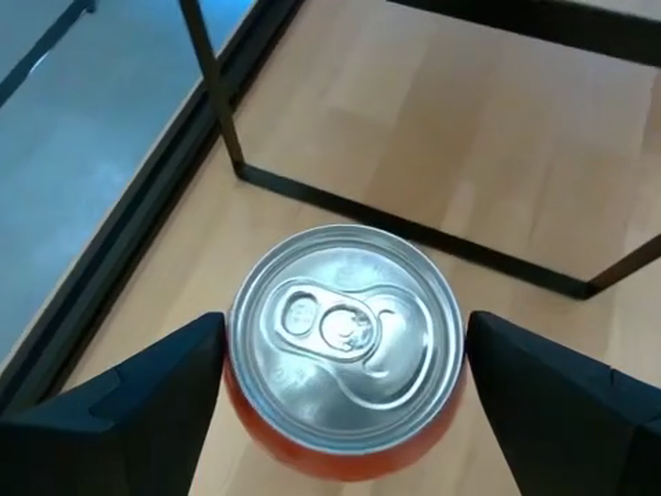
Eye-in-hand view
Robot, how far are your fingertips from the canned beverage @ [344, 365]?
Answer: 1.1 centimeters
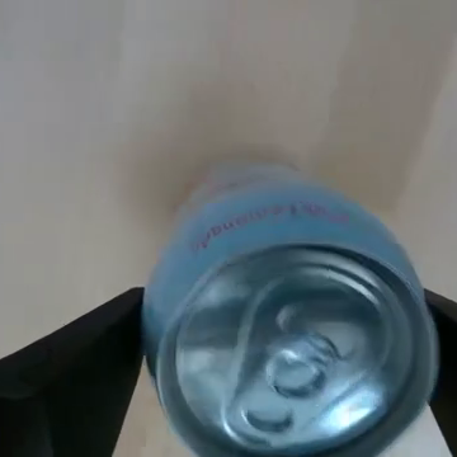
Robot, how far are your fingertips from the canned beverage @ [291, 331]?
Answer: 3.2 centimeters
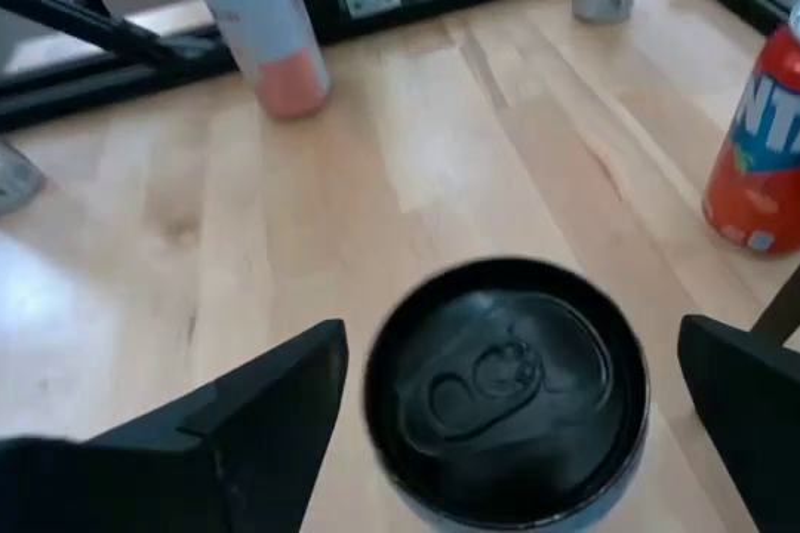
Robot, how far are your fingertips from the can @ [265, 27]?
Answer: 34.4 centimeters
